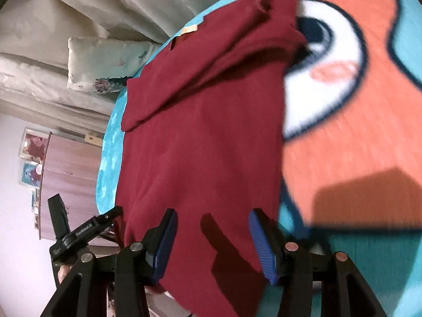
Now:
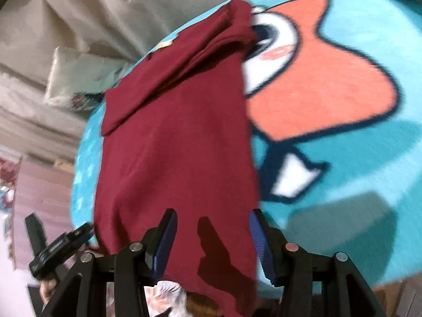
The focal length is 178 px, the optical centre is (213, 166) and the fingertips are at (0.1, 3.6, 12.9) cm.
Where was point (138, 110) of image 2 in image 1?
[159, 113]
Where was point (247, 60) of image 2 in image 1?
[292, 72]
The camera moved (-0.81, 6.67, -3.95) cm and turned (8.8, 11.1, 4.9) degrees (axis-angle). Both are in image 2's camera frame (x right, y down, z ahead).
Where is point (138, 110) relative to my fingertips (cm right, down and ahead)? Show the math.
Same point in image 1: (159, 113)
Lens distortion: too large to triangulate
Depth by eye ~ 27.3 cm
Right of the camera ~ -12.6 cm
Down from the camera ~ -9.6 cm
Offset = (right, down, depth) - fingertips = (-12.6, -9.6, 27.3) - (0.1, 3.6, 12.9) = (-12.7, -13.2, 14.4) cm
Between the fingers? no
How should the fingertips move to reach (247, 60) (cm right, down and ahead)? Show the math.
Same point in image 1: (292, 72)
Lens distortion: too large to triangulate
Depth by eye ~ 18.2 cm
Right of the camera ~ 4.1 cm
Down from the camera ~ -12.7 cm
Offset = (right, down, depth) - fingertips = (4.1, -12.7, 18.2) - (0.1, 3.6, 12.9) = (4.0, -16.3, 5.3) cm
Between the fingers? no
